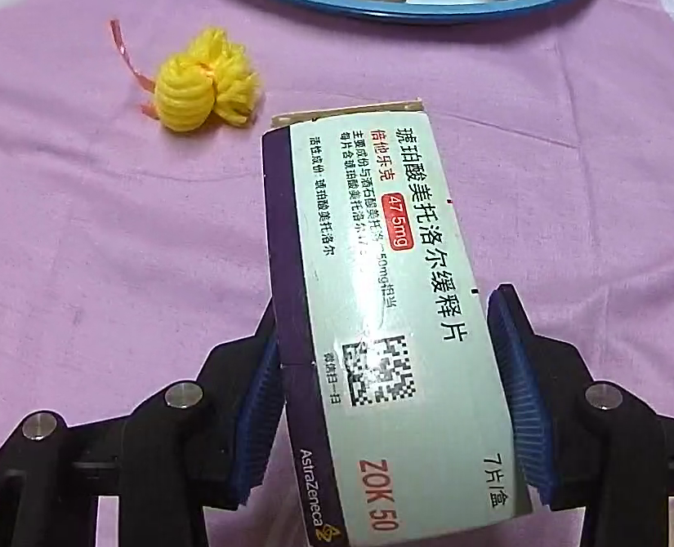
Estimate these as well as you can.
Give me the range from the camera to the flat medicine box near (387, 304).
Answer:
roughly 0.108 meters
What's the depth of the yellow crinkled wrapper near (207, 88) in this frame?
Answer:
roughly 0.204 meters
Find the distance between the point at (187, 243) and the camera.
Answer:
roughly 0.204 meters
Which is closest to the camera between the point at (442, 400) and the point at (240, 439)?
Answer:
the point at (240, 439)
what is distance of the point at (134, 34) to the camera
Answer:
roughly 0.255 meters
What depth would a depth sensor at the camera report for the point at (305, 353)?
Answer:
roughly 0.105 meters
